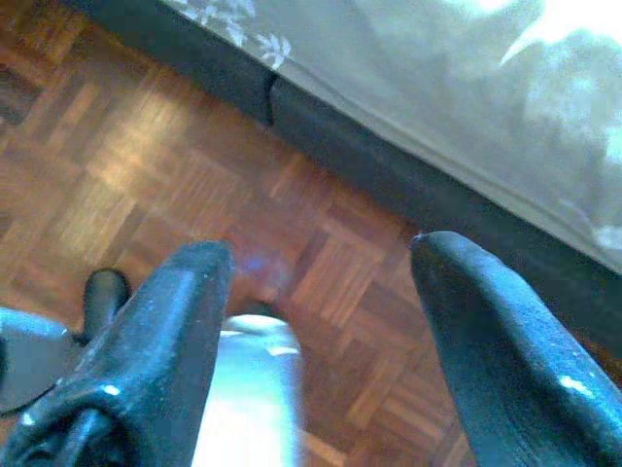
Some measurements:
Not the pixel distance, the real one: how far is the point at (291, 313) from the point at (524, 310) (m)? -> About 0.635 m.
depth of the point at (524, 310)
Give it in m. -> I'd say 0.064 m.
Report the point-to-point distance between the point at (190, 442) and the point at (360, 452). Give it in m. -> 0.727 m or so.
Is it the case that the point at (291, 313) lies farther from the camera than the point at (500, 293)? (yes/no) -> yes
